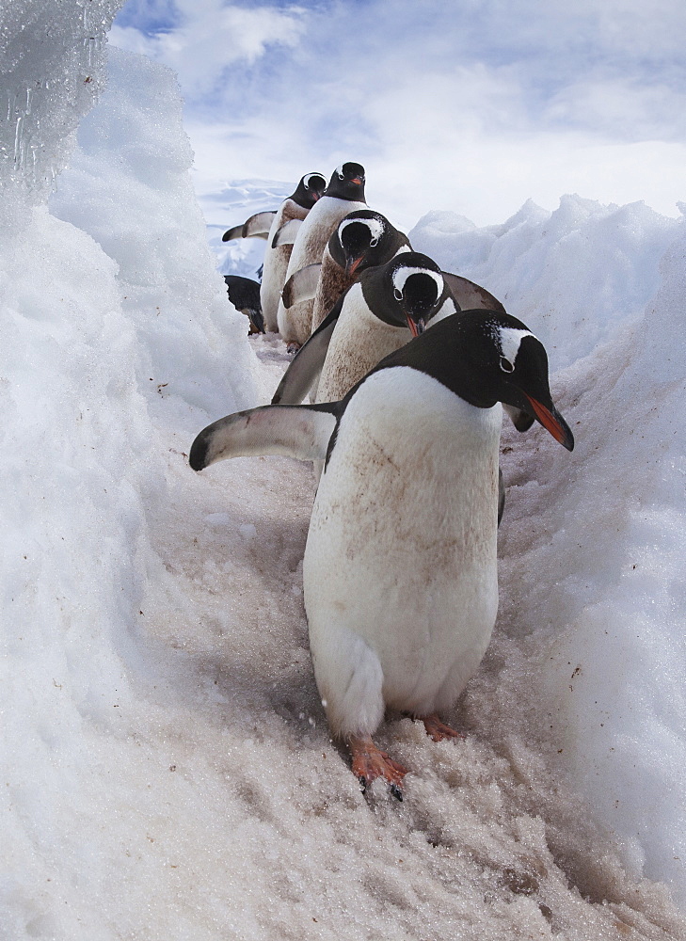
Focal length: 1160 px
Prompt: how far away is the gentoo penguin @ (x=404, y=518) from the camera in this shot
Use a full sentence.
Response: In this image, the depth of the gentoo penguin @ (x=404, y=518) is roughly 1.52 m.

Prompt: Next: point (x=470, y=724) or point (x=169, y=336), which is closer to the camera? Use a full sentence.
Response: Between point (x=470, y=724) and point (x=169, y=336), the one that comes first in depth is point (x=470, y=724).

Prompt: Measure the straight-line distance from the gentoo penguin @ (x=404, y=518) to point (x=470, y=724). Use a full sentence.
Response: The segment joining the gentoo penguin @ (x=404, y=518) and point (x=470, y=724) has a length of 0.33 m.

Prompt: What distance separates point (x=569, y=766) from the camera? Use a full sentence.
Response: Looking through the camera, point (x=569, y=766) is about 1.54 m away.

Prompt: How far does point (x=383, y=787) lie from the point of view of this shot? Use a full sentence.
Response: By my estimate, point (x=383, y=787) is 1.46 m from the camera.

